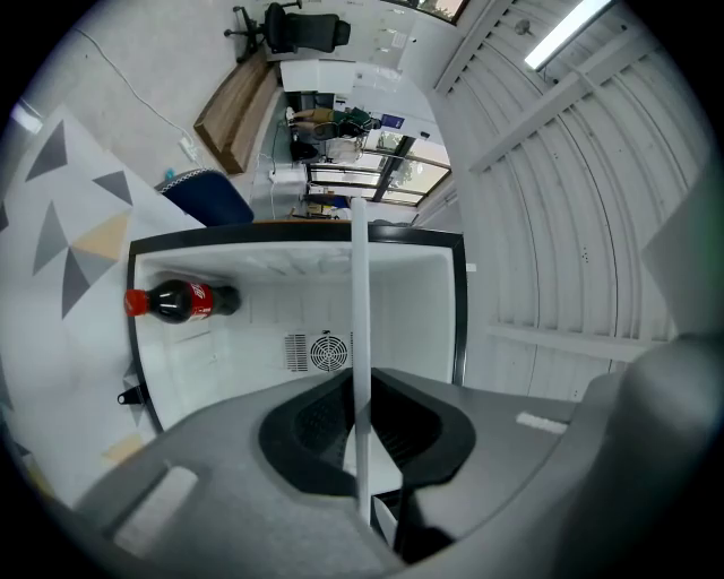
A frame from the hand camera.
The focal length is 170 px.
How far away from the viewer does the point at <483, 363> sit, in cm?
168.0cm.

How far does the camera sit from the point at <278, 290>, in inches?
13.9in.

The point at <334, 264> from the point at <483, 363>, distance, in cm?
228.8cm.

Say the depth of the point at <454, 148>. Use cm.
181.2cm.

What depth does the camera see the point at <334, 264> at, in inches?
9.7in.

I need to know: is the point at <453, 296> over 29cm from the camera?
No.

